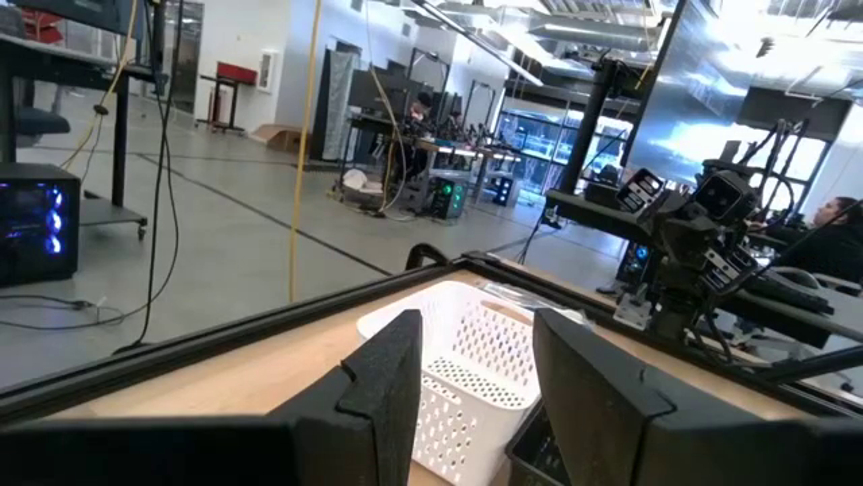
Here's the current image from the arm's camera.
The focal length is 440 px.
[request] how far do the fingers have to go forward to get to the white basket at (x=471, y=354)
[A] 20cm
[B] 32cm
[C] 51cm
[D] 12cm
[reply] [B]
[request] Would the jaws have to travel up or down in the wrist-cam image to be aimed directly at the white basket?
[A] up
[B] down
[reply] [B]
